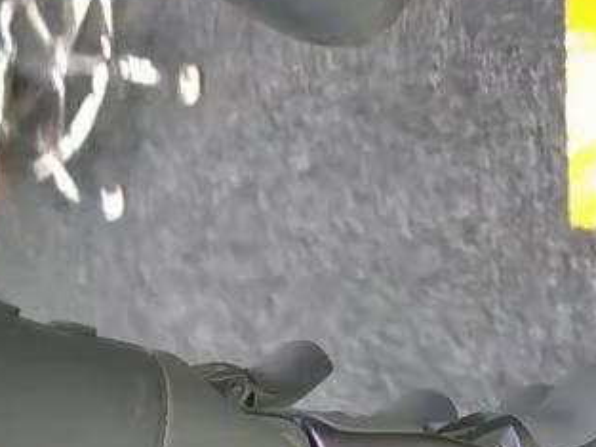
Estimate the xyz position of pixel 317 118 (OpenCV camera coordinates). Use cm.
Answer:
(2.5, -12.2, 95.4)

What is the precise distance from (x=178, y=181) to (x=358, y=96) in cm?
31.0

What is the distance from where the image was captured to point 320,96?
3.127 feet

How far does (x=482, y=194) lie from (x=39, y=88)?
0.724 meters

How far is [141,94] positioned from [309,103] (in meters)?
0.317

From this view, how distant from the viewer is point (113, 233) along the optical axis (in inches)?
47.02

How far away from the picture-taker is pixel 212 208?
1.062m

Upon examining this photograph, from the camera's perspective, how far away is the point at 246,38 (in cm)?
104.6

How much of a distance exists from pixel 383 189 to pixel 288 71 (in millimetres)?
212

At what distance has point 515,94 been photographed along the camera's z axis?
778 mm

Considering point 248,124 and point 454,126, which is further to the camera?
point 248,124

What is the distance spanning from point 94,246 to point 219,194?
26.4 centimetres

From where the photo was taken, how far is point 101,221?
121.4cm

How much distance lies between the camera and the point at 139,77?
117.5 cm

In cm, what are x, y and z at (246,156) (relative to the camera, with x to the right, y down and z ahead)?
(-5.9, -8.3, 102.7)

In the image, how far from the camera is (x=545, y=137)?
75.2cm

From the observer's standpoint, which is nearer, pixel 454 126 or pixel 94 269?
pixel 454 126

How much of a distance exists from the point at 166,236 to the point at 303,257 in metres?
0.247

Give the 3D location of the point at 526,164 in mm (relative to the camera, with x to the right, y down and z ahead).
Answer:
(219, -57, 763)

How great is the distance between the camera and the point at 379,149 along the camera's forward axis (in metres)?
0.886
